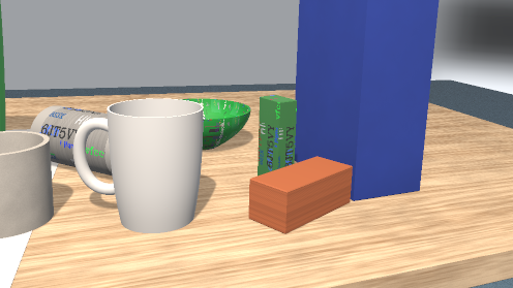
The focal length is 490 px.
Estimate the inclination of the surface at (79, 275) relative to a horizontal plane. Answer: 0°.
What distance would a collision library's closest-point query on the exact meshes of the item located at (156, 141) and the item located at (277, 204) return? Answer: 1.7 in.
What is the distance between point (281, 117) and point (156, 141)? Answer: 6.1 in.
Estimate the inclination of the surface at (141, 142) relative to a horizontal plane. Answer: 89°.
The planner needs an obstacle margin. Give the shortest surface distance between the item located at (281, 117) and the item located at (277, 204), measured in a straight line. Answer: 1.3 in.
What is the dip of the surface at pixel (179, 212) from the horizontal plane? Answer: 82°.
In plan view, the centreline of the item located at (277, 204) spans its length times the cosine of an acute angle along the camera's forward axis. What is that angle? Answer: 44°.
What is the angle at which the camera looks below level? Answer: 16°.
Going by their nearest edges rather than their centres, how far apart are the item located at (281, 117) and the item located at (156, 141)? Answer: 3.7 in.
